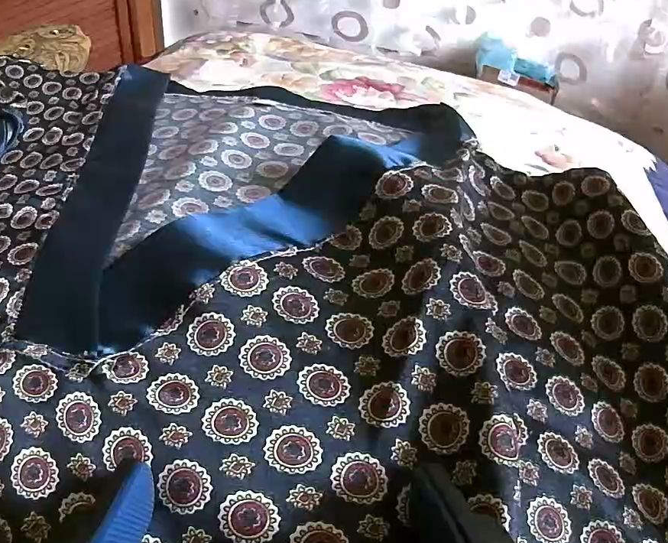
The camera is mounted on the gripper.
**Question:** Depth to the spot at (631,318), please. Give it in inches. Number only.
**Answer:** 6.1

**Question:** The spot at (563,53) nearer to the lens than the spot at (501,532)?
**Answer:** no

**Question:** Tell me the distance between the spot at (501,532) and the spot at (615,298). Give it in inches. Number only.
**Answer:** 4.8

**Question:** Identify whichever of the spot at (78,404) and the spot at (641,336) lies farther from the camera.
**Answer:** spot at (641,336)

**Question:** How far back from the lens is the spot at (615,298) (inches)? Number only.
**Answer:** 6.5

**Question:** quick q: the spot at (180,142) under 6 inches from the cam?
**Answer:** no

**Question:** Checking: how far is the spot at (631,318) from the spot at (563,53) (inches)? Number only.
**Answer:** 72.5

